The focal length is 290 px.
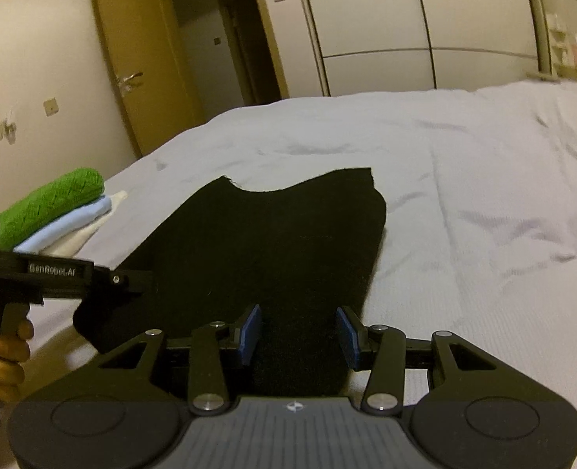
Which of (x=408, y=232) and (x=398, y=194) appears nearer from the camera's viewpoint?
(x=408, y=232)

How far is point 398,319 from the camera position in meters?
0.186

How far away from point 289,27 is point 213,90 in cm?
148.8

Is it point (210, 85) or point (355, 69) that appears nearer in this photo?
point (355, 69)

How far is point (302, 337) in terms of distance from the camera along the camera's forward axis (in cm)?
14.5

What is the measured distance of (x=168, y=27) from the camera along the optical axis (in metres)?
1.566

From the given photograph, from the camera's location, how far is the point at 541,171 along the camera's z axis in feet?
0.994

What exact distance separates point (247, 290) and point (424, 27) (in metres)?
2.007

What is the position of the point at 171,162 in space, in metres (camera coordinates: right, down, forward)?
(-0.268, -0.168, 0.620)

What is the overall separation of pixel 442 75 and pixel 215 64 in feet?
7.299

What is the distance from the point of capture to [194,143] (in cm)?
70.9

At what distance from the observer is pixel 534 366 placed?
11.4 cm

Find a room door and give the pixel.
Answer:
(138, 62)

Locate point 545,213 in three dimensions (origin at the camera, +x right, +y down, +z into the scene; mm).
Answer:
(297, -30, 239)

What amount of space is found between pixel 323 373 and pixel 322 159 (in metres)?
0.398

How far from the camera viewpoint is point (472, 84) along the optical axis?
145.1cm

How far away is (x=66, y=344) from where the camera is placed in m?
0.217

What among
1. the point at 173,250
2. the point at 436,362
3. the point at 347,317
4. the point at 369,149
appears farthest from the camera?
the point at 369,149
